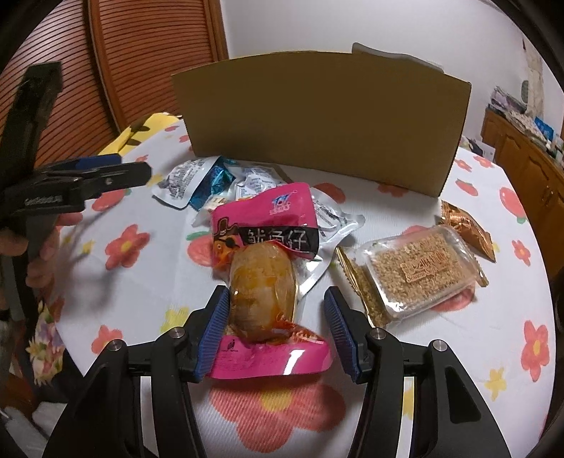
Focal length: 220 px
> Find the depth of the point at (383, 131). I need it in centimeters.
Approx. 16.3 cm
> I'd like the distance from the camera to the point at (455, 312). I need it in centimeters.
Approx. 10.5 cm
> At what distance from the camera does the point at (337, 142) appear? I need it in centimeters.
Approx. 19.1 cm
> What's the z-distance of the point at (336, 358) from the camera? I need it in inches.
Approx. 3.9 in
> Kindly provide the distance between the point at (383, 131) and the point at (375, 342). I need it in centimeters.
Approx. 16.7 cm
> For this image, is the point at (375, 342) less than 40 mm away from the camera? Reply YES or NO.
NO
